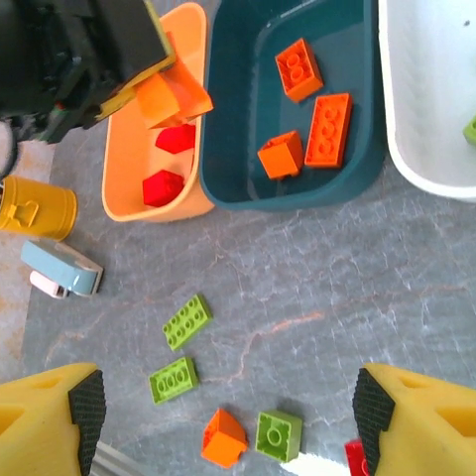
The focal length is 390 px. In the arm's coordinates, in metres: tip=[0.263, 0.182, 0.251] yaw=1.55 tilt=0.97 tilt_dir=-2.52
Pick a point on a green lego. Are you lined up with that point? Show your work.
Green lego: pixel (279, 431)
Going straight down, the gripper lands at: (453, 352)
Gap right in the picture ≈ -0.131 m
Gap up in the picture ≈ -0.063 m
Picture right, in the arm's axes = (cos(yaw), sin(yaw)) = (cos(1.55), sin(1.55)) = (0.021, 1.000)
Picture up, in the arm's axes = (-sin(yaw), cos(yaw)) = (-1.000, 0.021)
Move = gap right * picture right + gap up * picture up = -0.131 * (0.021, 1.000) + (-0.063) * (-1.000, 0.021) = (0.060, -0.132) m
Goal = tip + move = (0.263, 0.182) + (0.060, -0.132) = (0.323, 0.050) m
Length of the move = sqrt(0.060^2 + (-0.132)^2) = 0.145 m
Lined up (within 0.02 m)? 0.145 >= 0.02, so no
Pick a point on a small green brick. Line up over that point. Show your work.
Small green brick: pixel (193, 316)
Going straight down, the gripper lands at: (453, 352)
Gap right in the picture ≈ -0.236 m
Gap up in the picture ≈ 0.034 m
Picture right, in the arm's axes = (cos(yaw), sin(yaw)) = (cos(1.55), sin(1.55)) = (0.021, 1.000)
Picture up, in the arm's axes = (-sin(yaw), cos(yaw)) = (-1.000, 0.021)
Move = gap right * picture right + gap up * picture up = -0.236 * (0.021, 1.000) + 0.034 * (-1.000, 0.021) = (-0.039, -0.235) m
Goal = tip + move = (0.263, 0.182) + (-0.039, -0.235) = (0.224, -0.053) m
Length of the move = sqrt((-0.039)^2 + (-0.235)^2) = 0.238 m
Lined up before the move (within 0.02 m)? 0.238 >= 0.02, so no
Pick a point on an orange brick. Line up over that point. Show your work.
Orange brick: pixel (332, 109)
Going straight down, the gripper lands at: (453, 352)
Gap right in the picture ≈ -0.063 m
Gap up in the picture ≈ 0.209 m
Picture right, in the arm's axes = (cos(yaw), sin(yaw)) = (cos(1.55), sin(1.55)) = (0.021, 1.000)
Picture up, in the arm's axes = (-sin(yaw), cos(yaw)) = (-1.000, 0.021)
Move = gap right * picture right + gap up * picture up = -0.063 * (0.021, 1.000) + 0.209 * (-1.000, 0.021) = (-0.210, -0.059) m
Goal = tip + move = (0.263, 0.182) + (-0.210, -0.059) = (0.053, 0.123) m
Length of the move = sqrt((-0.210)^2 + (-0.059)^2) = 0.218 m
Lined up before the move (within 0.02 m)? 0.218 >= 0.02, so no
